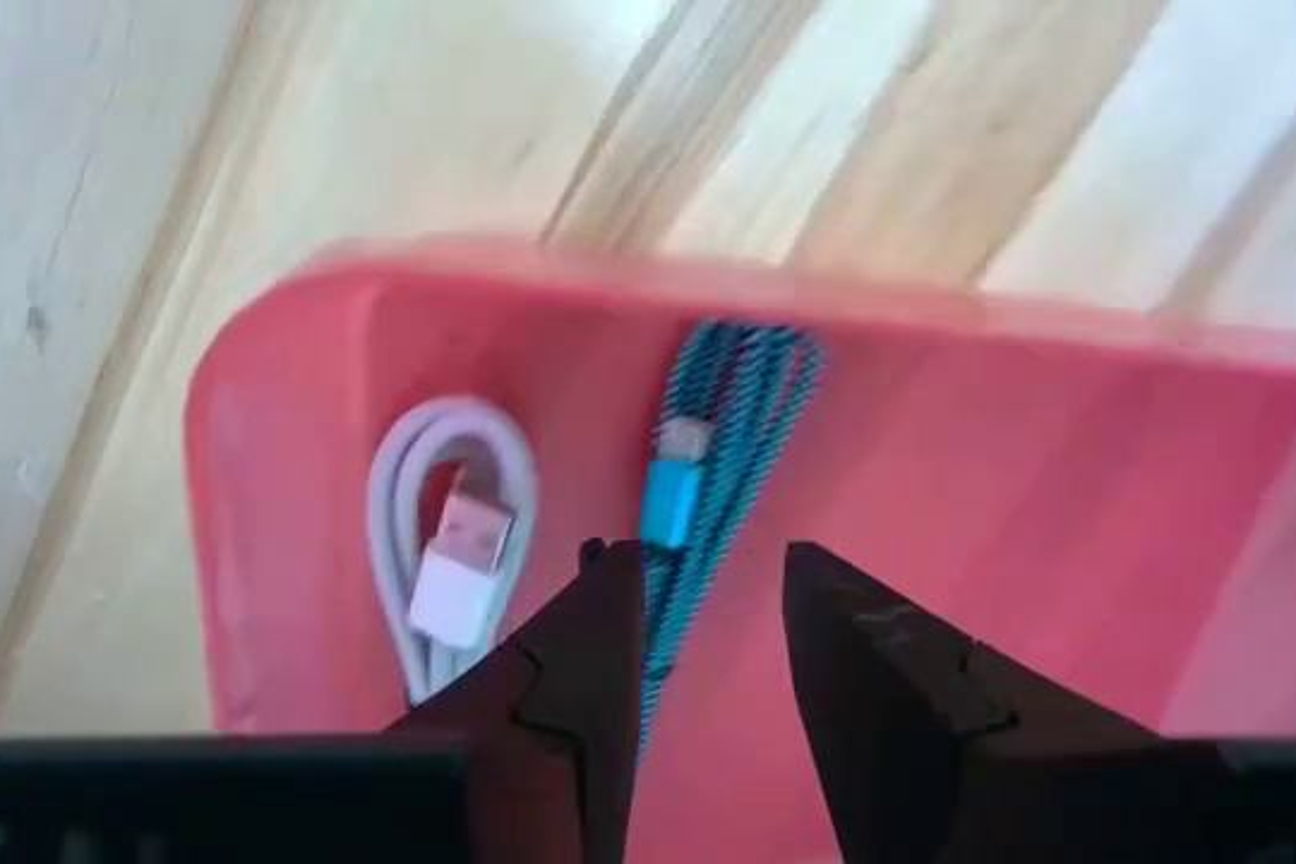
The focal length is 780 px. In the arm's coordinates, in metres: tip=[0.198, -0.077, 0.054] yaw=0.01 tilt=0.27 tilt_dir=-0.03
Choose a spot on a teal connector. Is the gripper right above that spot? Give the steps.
Teal connector: pixel (670, 476)
Going straight down, the gripper lands at: (639, 461)
Offset right in the image ≈ 0.005 m
Offset up in the image ≈ -0.002 m
Image right, in the arm's axes = (cos(yaw), sin(yaw)) = (cos(0.01), sin(0.01)) = (1.000, 0.010)
Image up, in the arm's axes = (-sin(yaw), cos(yaw)) = (-0.010, 1.000)
Move = offset right * image right + offset up * image up = 0.005 * (1.000, 0.010) + (-0.002) * (-0.010, 1.000) = (0.005, -0.002) m
New position = tip + move = (0.198, -0.077) + (0.005, -0.002) = (0.203, -0.079) m
Distance to move = sqrt(0.005^2 + (-0.002)^2) = 0.005 m
Lined up (within 0.02 m)? 0.005 < 0.02, so yes
